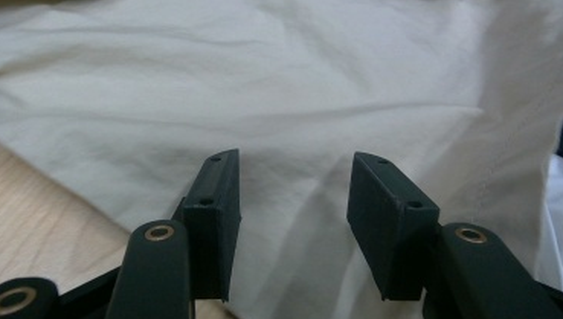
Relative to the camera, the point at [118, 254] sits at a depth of 0.100 metres.
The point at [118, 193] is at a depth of 0.095 metres.
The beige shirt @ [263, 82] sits 0.137 metres from the camera.
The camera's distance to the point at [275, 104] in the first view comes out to 0.123 metres.
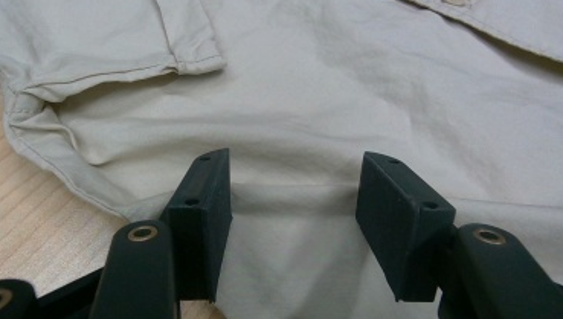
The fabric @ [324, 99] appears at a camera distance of 0.129 metres.
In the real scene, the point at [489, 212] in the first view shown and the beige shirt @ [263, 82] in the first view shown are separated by 0.092 metres, point to point.
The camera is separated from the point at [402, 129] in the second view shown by 0.124 metres.
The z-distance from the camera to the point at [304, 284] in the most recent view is 0.091 metres.
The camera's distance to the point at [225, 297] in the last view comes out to 0.087 metres.
